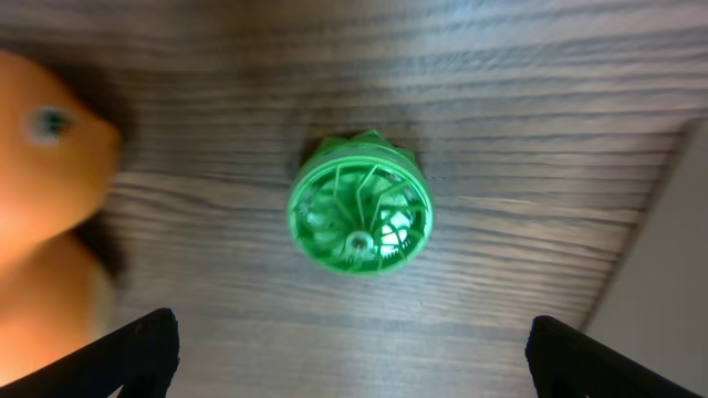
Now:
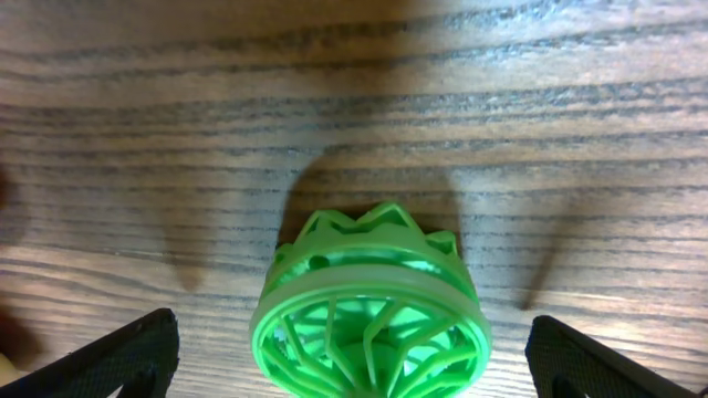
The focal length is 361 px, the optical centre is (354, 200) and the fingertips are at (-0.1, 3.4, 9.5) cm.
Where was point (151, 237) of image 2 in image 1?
[217, 161]
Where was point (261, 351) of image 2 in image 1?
[295, 214]
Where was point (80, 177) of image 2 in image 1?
[178, 118]
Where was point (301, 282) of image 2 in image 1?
[319, 161]
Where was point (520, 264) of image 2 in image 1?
[458, 175]
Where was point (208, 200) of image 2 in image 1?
[257, 132]
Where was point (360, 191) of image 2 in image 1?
[352, 122]
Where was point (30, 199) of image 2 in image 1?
[145, 135]
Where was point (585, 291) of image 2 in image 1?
[504, 196]
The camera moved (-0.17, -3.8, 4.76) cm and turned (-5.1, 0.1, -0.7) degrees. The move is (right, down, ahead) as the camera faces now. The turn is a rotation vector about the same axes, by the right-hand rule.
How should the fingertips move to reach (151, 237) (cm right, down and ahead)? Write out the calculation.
Same point in image 1: (217, 161)
Lens distortion: small
With the camera's turn undone = (217, 161) rotated by (5.1, -0.1, 0.7) degrees = (215, 126)
Shift in y = 126 − 237 = -111 px
Pixels from centre = 126 − 200 = -74 px
Depth = (focal length × move down − pixels from centre × move ahead) / shift = (361 × (-3.8) − (-74) × 4.76) / (-111) = (-1371.8 − (-352.24)) / (-111) = -1019.56 / (-111) = 9.2 cm
Right of the camera = (x − centre x) × depth / focal length = (151 − 354) × 9.2 / 361 = -5.2 cm
Down from the camera = (y − centre y) × depth / focal length = (237 − 200) × 9.2 / 361 = 0.9 cm
From the fingertips = (right, down, depth) − fingertips = (-5.2, 0.9, 9.2) − (-0.1, 3.4, 9.5) = (-5.1, -2.5, -0.3) cm
Between the fingers? no
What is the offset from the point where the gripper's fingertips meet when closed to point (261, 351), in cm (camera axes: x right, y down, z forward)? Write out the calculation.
Same point in image 1: (295, 214)
Lens distortion: small
With the camera's turn undone = (295, 214) rotated by (5.1, -0.1, 0.7) degrees = (294, 181)
Shift in y = 181 − 351 = -170 px
Pixels from centre = 181 − 200 = -19 px
Depth = (focal length × move down − pixels from centre × move ahead) / shift = (361 × (-3.8) − (-19) × 4.76) / (-170) = (-1371.8 − (-90.44)) / (-170) = -1281.36 / (-170) = 7.5 cm
Right of the camera = (x − centre x) × depth / focal length = (261 − 354) × 7.5 / 361 = -1.9 cm
Down from the camera = (y − centre y) × depth / focal length = (351 − 200) × 7.5 / 361 = 3.1 cm
From the fingertips = (right, down, depth) − fingertips = (-1.9, 3.1, 7.5) − (-0.1, 3.4, 9.5) = (-1.8, -0.3, -2.0) cm
Between the fingers? maybe
